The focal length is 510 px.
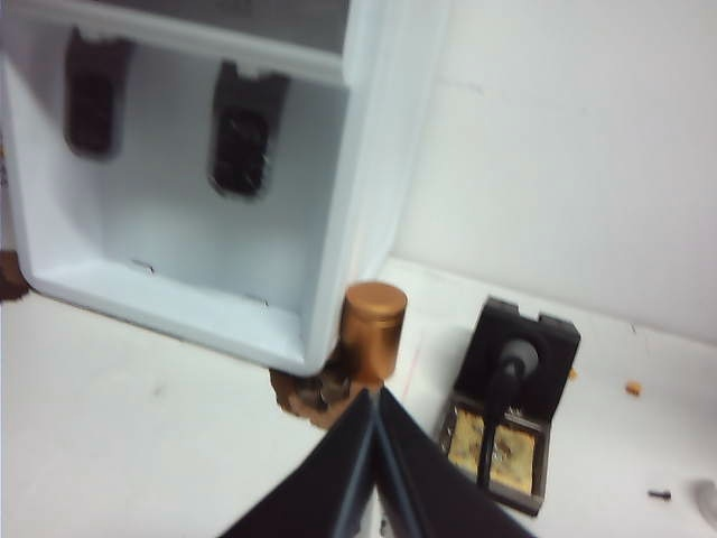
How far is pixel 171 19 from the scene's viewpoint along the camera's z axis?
0.270m

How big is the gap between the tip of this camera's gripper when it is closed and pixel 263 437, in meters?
0.242

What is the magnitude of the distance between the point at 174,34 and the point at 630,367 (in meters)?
0.461

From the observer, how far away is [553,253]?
0.543 metres

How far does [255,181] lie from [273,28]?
8.9 cm

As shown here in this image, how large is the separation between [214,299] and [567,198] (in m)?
0.354

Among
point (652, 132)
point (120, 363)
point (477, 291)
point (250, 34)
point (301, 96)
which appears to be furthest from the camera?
point (477, 291)

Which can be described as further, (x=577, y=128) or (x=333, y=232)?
(x=577, y=128)

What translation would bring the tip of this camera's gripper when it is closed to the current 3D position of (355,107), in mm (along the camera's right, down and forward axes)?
(4, -125, 182)

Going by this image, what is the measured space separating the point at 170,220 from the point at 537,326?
0.285 metres

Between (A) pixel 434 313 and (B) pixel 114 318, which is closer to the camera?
(B) pixel 114 318

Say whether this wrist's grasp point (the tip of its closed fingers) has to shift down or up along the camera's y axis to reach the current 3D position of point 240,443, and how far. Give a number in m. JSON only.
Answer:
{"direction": "down", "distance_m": 0.070}

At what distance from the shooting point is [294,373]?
0.372 meters

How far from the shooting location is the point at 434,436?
1.157ft

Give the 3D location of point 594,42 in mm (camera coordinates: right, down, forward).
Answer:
(202, -199, 451)

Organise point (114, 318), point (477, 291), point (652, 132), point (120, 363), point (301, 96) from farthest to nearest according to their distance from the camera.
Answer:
point (477, 291) > point (652, 132) > point (114, 318) > point (120, 363) > point (301, 96)

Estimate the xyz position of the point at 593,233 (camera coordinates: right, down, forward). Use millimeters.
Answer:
(234, -35, 525)

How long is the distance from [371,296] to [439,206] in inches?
8.18

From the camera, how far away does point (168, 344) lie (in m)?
0.381

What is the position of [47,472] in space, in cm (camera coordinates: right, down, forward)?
(-17.0, 10.9, 27.3)

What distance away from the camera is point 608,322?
0.548m

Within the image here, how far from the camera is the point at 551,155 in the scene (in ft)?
1.641

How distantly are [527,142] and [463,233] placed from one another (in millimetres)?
114

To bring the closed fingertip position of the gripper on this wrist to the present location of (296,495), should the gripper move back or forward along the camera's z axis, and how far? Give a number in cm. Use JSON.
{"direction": "back", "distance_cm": 2.7}

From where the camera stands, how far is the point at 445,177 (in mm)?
532

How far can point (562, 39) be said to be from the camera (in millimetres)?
456

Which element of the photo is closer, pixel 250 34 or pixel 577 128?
pixel 250 34
